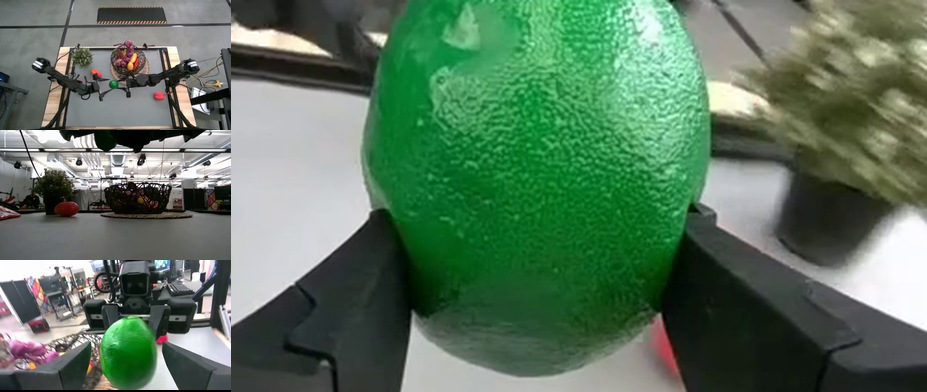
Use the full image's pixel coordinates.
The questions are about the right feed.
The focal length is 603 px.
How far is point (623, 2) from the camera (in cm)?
8.5
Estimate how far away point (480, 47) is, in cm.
8.2
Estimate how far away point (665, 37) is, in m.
0.09
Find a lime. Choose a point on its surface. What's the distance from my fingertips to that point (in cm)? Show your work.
Where the fingertips would meet: at (549, 239), depth ≈ 10.9 cm
Lime: at (534, 143), depth ≈ 8.2 cm
Forward = object depth - fingertip depth = 8.2 - 10.9 = -2.7 cm
Right of the fingertips ≈ -0.5 cm
Down from the fingertips ≈ -1.8 cm
Straight-line distance = √(forward² + right² + down²) = √((-2.7)² + (-0.5)² + (-1.8)²) = 3.3 cm
